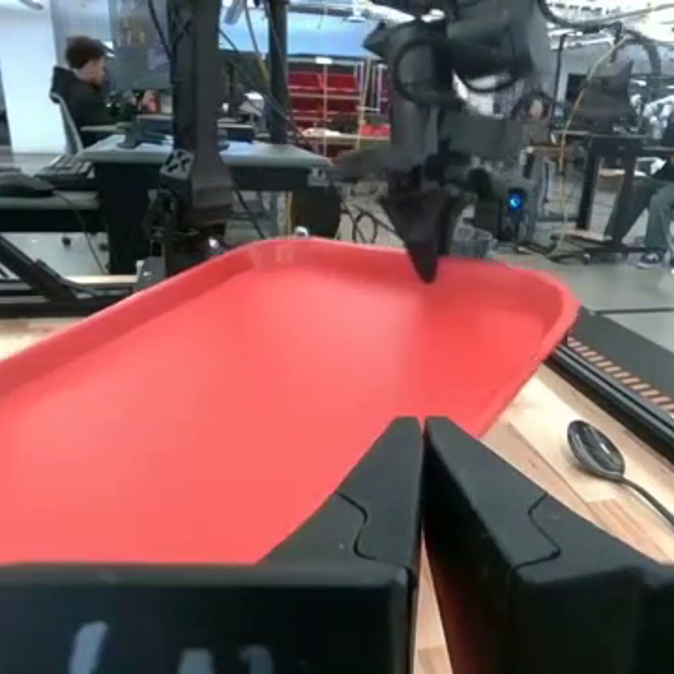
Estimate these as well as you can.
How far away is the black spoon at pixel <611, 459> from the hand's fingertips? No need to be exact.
0.38 m.
